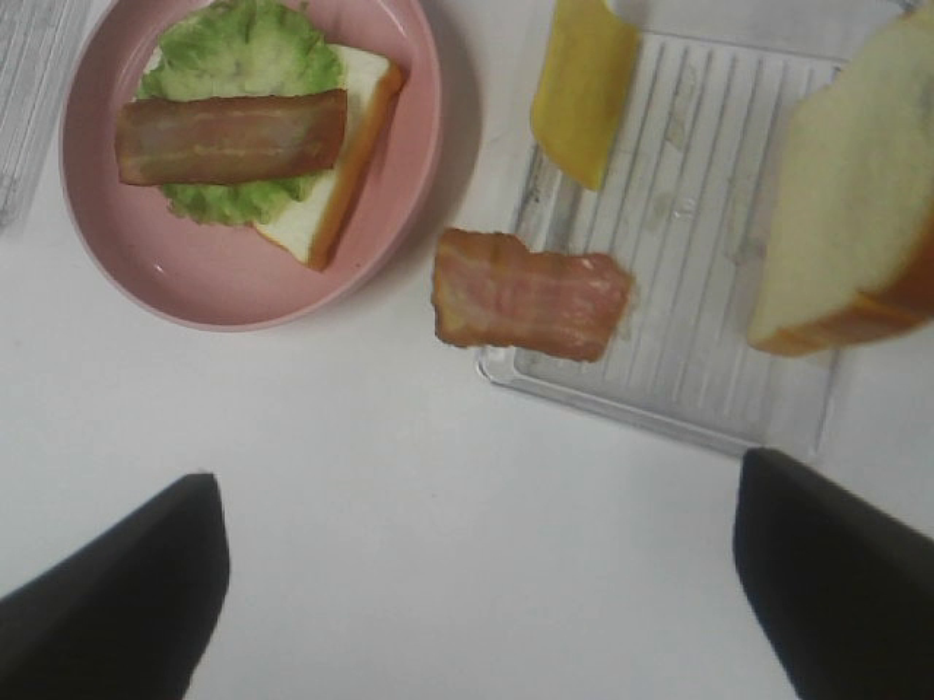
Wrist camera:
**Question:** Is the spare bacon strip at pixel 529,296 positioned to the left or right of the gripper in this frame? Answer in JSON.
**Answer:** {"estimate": "right"}

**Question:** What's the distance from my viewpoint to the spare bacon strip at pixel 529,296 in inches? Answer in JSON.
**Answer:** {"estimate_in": 12.2}

